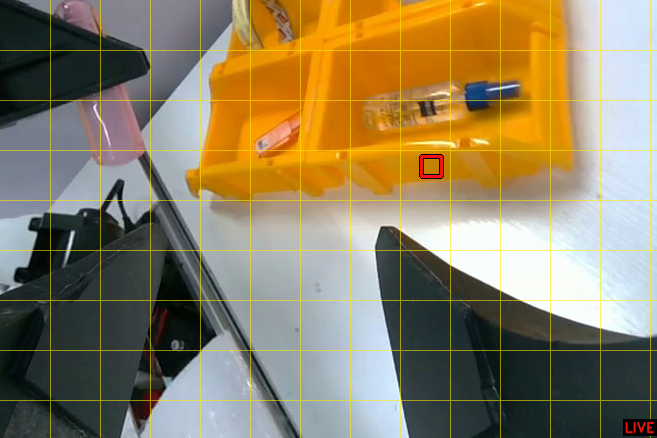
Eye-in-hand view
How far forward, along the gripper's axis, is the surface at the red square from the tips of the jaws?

about 14.7 cm

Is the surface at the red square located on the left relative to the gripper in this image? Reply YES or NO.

NO

